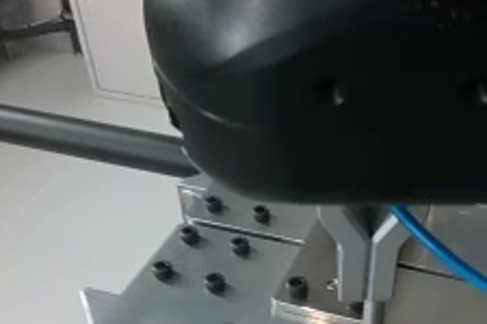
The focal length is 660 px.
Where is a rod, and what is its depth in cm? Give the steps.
Position in the image: (96, 141)
Opposite edges: (19, 146), (26, 110)
Apparent size = sqrt((26 - 19)**2 + (146 - 110)**2) = 37 px
Physical size ~ 2.9 cm
Distance from the camera = focal length * physical size / apparent size = 660 * 2.9 / 37 = 51.7 cm
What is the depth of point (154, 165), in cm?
48.8
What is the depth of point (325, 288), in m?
0.323
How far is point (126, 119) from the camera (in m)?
1.825
